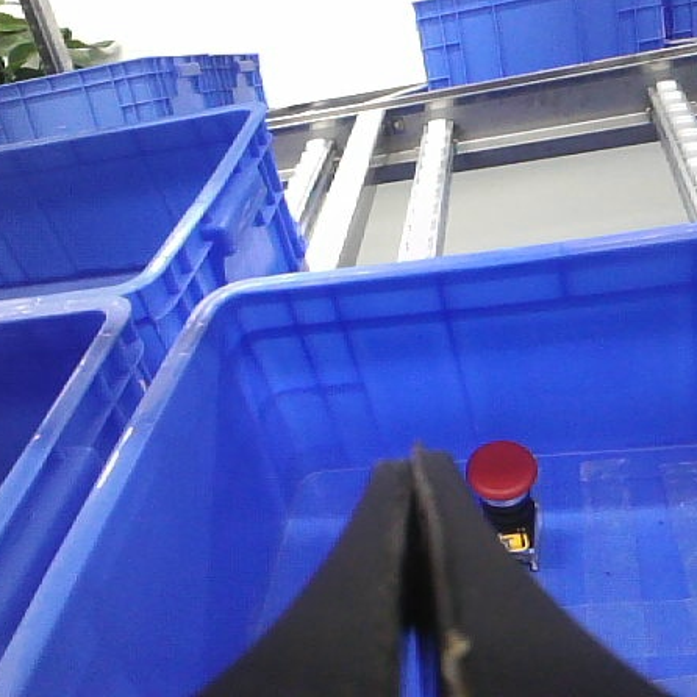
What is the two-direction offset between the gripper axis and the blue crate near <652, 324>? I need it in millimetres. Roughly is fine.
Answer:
Move the gripper 140 mm to the right and 95 mm down.
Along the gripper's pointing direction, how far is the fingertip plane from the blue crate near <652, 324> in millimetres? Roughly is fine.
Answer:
Something like 314 mm.
